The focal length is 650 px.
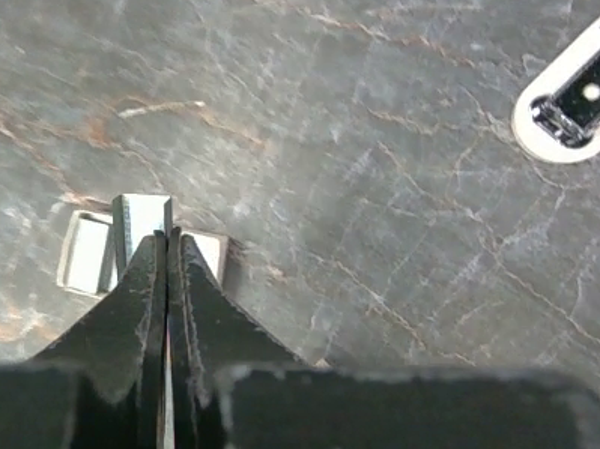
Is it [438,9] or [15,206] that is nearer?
[438,9]

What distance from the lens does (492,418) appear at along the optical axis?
3.5cm

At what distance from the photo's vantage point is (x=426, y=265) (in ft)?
0.727

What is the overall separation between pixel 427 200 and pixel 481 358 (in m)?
0.052

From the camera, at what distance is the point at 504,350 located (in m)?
0.219

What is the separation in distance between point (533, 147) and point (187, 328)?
149 mm

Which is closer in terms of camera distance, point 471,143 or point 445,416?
point 445,416

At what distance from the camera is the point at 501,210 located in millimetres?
218

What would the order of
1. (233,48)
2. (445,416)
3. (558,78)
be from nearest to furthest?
(445,416), (558,78), (233,48)

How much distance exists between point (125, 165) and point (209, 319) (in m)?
0.155

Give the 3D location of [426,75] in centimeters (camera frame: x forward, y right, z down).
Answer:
(22.1, 4.0, -4.9)

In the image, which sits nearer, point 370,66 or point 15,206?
point 370,66

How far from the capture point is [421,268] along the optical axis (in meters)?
0.222

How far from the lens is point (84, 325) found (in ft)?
0.294

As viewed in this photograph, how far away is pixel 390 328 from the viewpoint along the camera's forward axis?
8.80 inches

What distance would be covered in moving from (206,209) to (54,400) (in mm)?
202

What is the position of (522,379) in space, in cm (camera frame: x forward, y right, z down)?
(3.7, 1.1, 0.8)

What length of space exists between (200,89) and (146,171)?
0.120ft

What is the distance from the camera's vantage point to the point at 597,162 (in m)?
0.214

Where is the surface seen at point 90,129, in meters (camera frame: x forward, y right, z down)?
(0.238, -0.080, -0.036)

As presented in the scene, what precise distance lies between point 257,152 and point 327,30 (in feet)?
0.158

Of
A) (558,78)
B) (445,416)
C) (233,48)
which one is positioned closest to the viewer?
(445,416)

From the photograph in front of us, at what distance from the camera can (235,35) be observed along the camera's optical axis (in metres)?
0.230
